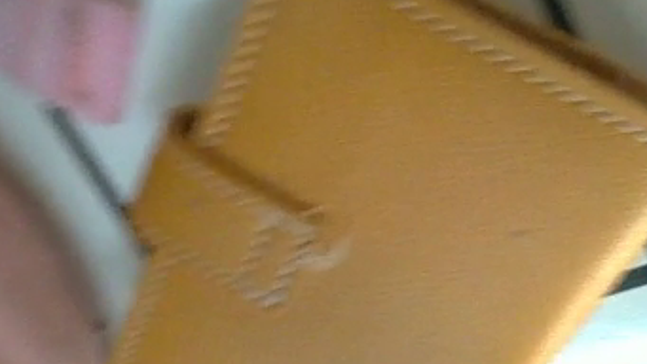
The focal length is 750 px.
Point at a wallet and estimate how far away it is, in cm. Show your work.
Position in the image: (395, 222)
Edges: (174, 122), (560, 349)
Apparent size = √((560 - 174)² + (349 - 122)²) = 448 px
Real size ≈ 7.5 cm
Distance from the camera = focal length × real size / apparent size = 750 × 7.5 / 448 = 12.6 cm
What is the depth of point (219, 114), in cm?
11.9
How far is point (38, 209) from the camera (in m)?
0.17
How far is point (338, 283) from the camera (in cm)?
12.7
